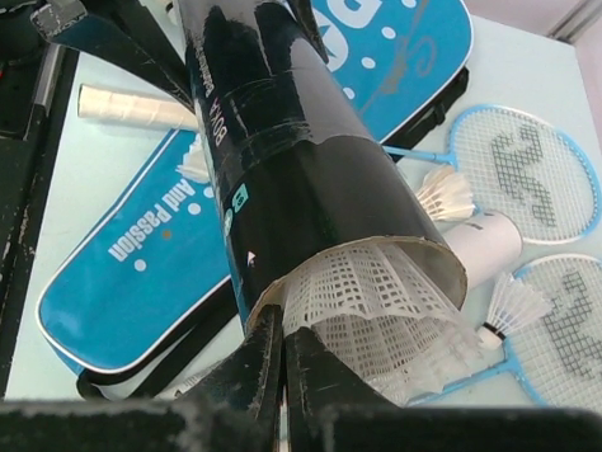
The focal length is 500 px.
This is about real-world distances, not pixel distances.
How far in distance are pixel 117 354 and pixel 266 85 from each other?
288 millimetres

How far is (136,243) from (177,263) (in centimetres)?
4.0

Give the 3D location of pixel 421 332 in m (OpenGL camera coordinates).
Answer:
(0.037, -0.033, -0.153)

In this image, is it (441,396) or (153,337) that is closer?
(153,337)

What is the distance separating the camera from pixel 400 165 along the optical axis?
1.938 feet

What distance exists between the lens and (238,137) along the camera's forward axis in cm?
17.3

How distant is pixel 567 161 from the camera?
0.689 m

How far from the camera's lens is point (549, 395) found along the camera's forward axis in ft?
1.730

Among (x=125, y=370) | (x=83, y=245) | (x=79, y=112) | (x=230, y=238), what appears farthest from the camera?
(x=79, y=112)

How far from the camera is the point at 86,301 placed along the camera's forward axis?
399mm

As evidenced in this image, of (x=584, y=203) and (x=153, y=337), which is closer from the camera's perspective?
(x=153, y=337)

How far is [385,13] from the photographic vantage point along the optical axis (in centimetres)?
67.5

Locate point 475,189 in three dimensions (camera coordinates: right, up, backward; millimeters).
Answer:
(210, 43, -607)

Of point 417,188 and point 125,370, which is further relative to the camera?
point 417,188

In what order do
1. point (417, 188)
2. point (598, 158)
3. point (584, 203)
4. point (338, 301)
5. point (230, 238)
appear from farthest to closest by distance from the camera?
point (598, 158)
point (584, 203)
point (417, 188)
point (230, 238)
point (338, 301)

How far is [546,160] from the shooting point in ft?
2.208

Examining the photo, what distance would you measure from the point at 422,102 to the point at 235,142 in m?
0.500

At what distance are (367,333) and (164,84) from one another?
16.8 cm

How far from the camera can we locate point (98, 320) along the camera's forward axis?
39.5 cm

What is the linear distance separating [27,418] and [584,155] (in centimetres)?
79.8

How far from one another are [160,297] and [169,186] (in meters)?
0.112

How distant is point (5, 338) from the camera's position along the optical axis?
0.387 metres

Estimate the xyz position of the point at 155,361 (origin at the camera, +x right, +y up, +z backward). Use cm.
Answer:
(-12.3, -11.5, -41.0)
